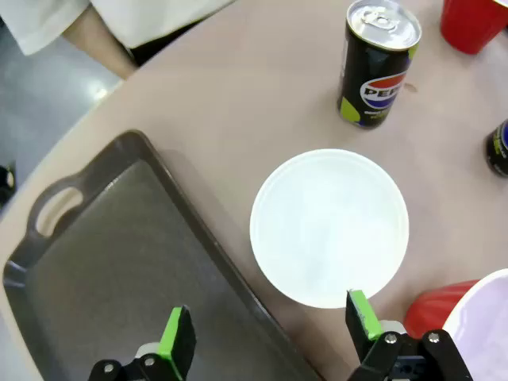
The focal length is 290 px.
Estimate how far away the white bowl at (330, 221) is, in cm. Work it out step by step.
Real size ≈ 10.9 cm
Opposite edges: (329, 149), (329, 307)
Size in the image = 307 − 149 = 158 px
Distance from the camera = focal length × real size / size in the image = 290 × 10.9 / 158 = 20.0 cm
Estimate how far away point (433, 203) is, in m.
0.224
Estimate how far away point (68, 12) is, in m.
0.270
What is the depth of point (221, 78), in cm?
28.9
